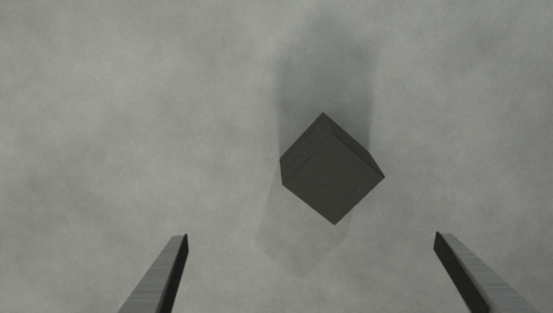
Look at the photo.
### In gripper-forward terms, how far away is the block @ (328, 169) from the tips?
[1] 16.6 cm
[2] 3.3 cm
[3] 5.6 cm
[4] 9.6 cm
[3]

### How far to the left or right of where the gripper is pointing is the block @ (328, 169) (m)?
right by 0.013 m

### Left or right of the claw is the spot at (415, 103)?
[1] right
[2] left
[1]

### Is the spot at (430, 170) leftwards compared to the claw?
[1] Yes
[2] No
[2]

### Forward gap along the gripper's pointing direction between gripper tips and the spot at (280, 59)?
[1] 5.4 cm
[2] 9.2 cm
[2]

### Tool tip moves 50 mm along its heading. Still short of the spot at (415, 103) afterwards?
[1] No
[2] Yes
[2]

